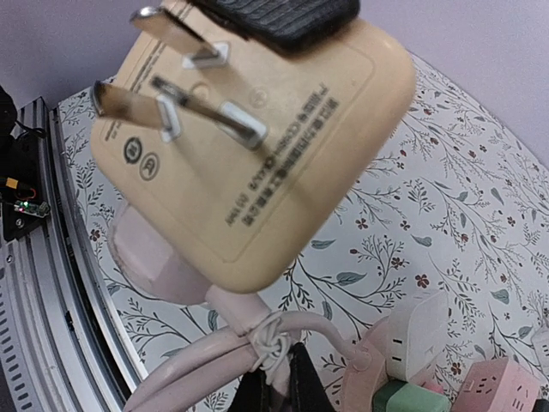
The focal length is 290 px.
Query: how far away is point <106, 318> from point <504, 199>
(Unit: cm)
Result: It's about 54.2 cm.
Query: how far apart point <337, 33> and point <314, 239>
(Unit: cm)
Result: About 26.9 cm, straight-line.
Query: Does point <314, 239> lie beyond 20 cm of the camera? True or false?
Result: True.
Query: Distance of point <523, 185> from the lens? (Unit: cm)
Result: 37.1 cm or so.
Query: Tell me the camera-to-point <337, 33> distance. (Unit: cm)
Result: 4.1 cm.
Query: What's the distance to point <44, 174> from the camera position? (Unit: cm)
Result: It's roughly 32.2 cm from the lens.
